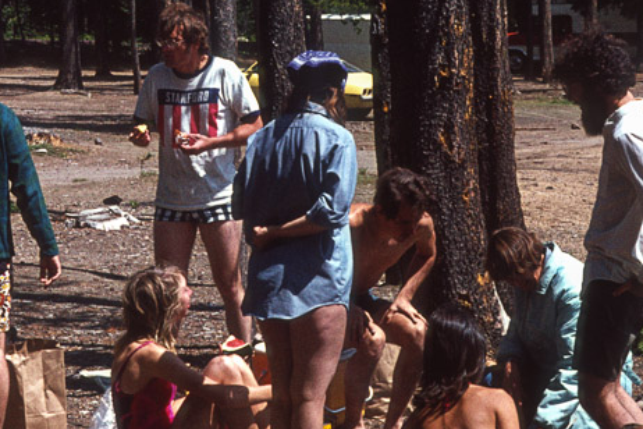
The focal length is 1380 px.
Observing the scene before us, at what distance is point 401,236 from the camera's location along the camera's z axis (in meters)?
6.07

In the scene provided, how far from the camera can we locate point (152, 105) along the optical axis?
682 centimetres

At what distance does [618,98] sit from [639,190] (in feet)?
1.32

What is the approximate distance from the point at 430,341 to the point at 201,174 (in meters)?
2.49

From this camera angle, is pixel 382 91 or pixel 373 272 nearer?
pixel 373 272

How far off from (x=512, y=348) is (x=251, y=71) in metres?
21.5

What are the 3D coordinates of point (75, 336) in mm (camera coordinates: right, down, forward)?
(-1553, 770, 8710)

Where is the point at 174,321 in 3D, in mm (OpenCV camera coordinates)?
(-572, 415, 5372)

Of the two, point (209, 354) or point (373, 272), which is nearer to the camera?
point (373, 272)

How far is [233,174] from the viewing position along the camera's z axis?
6.95 meters

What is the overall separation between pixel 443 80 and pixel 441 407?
8.11ft

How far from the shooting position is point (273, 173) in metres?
5.00

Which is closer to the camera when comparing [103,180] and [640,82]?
[103,180]

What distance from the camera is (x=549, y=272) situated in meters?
5.78

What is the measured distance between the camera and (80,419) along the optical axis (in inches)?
271

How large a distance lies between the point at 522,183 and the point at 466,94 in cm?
1084

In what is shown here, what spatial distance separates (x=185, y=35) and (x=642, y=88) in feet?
108

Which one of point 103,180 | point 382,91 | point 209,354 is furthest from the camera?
point 103,180

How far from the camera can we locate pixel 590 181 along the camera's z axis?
17661mm

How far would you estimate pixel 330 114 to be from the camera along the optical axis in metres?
5.25

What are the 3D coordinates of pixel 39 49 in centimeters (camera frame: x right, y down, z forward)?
(-1095, -640, 5371)

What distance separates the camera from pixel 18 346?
20.8 ft

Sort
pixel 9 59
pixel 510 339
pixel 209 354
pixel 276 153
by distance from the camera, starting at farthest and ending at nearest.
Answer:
pixel 9 59 → pixel 209 354 → pixel 510 339 → pixel 276 153
